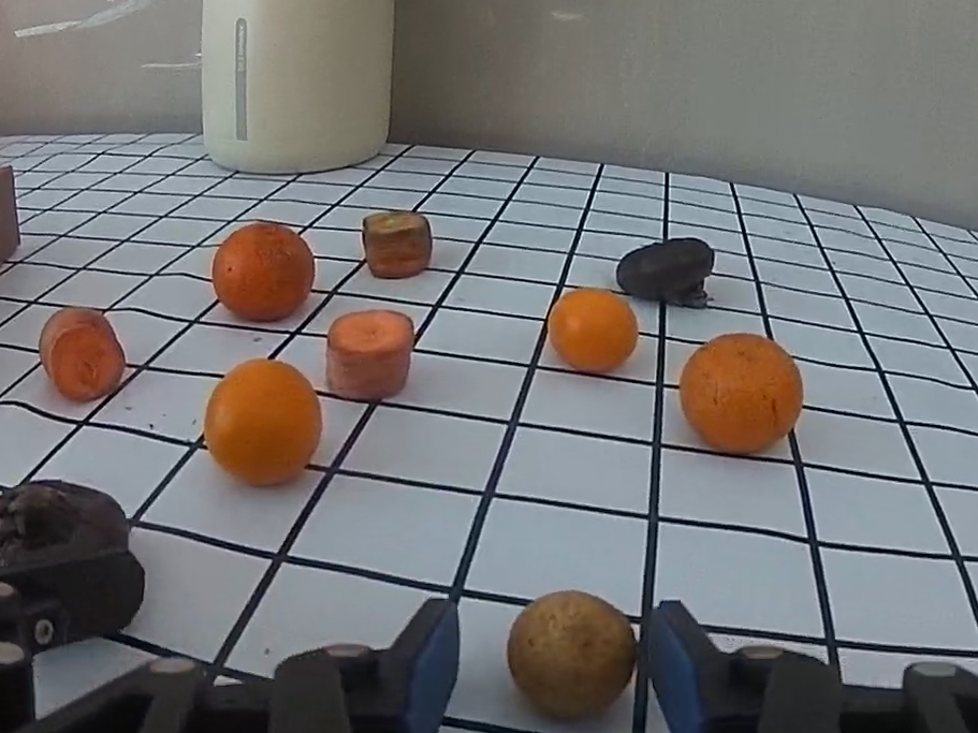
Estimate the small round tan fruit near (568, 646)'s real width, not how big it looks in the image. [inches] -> Best guess: 1.0 inches.
